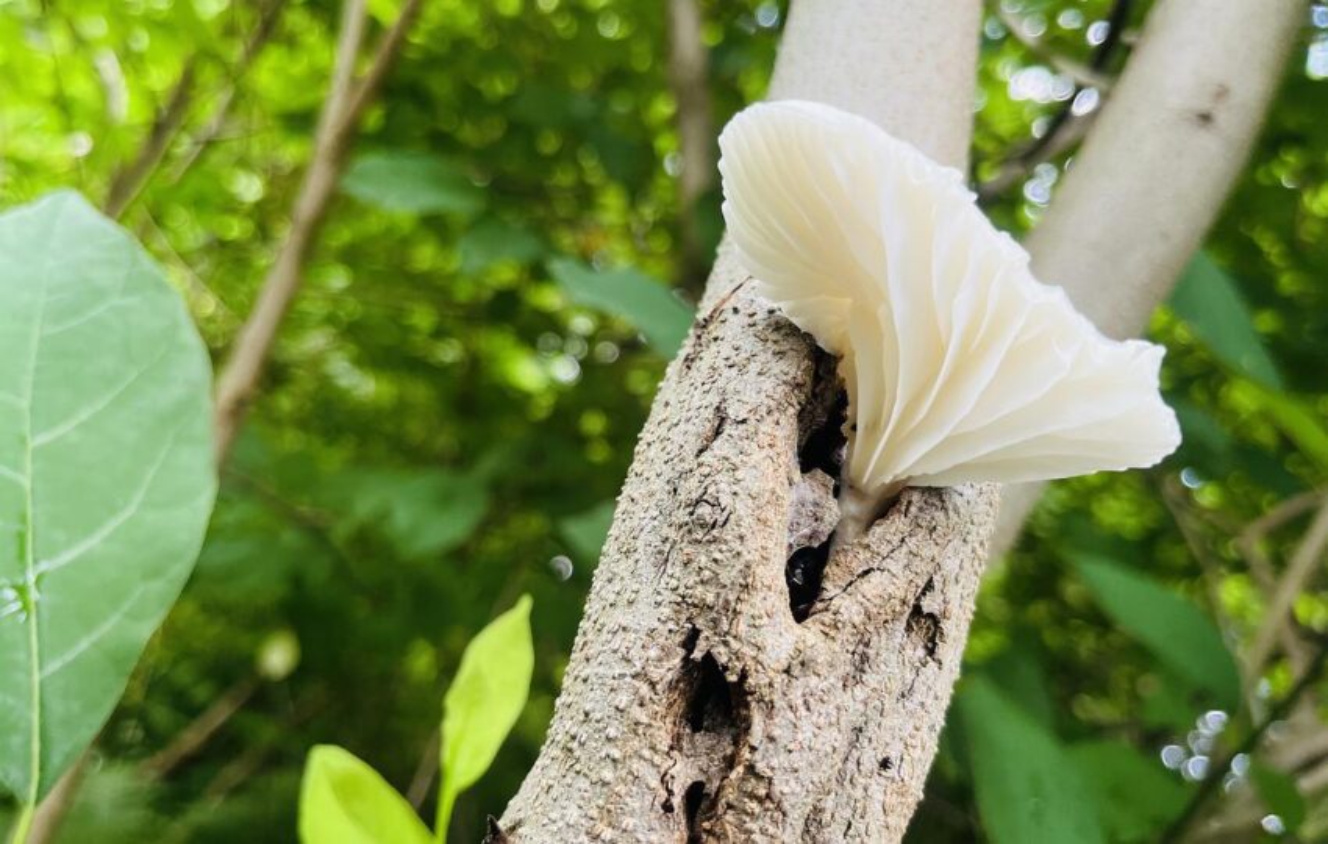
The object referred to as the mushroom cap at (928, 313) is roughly 5.8 centimeters long.
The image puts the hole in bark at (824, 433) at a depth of 17.0 centimeters.
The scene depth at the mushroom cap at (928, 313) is 15.5 centimeters.
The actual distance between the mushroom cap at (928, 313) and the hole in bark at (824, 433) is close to 2.3 centimeters.
